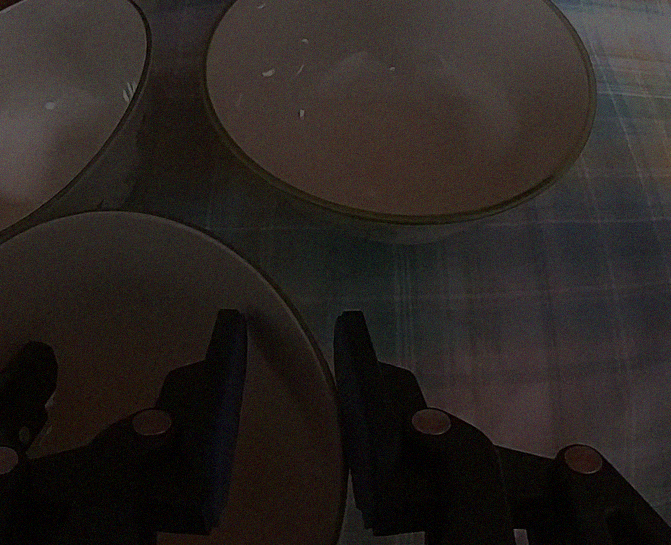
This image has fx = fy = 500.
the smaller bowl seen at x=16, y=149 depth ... 19.4 cm
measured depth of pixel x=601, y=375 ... 16.8 cm
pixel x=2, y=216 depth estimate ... 18.3 cm
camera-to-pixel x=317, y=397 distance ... 10.4 cm
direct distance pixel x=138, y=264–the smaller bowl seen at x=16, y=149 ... 12.9 cm
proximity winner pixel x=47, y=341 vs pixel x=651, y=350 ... pixel x=47, y=341
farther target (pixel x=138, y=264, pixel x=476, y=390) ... pixel x=476, y=390
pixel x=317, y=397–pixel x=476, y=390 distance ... 8.5 cm
